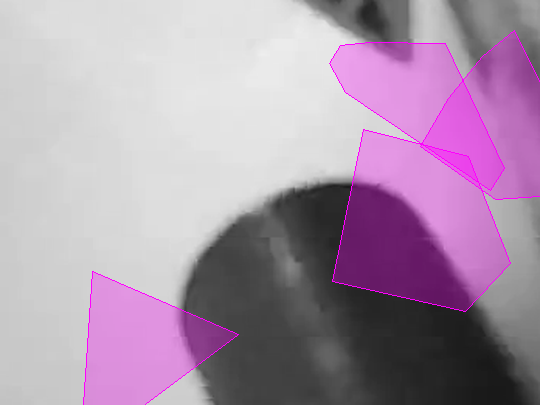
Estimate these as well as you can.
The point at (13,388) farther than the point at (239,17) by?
Around 0.024 m deeper.
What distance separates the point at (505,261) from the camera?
Depth: 0.126 m.
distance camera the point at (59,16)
0.099 m or so.
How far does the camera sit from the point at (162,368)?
The depth is 0.127 m.
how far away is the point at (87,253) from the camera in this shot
The depth is 0.116 m.
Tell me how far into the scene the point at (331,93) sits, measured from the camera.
The depth is 0.108 m.
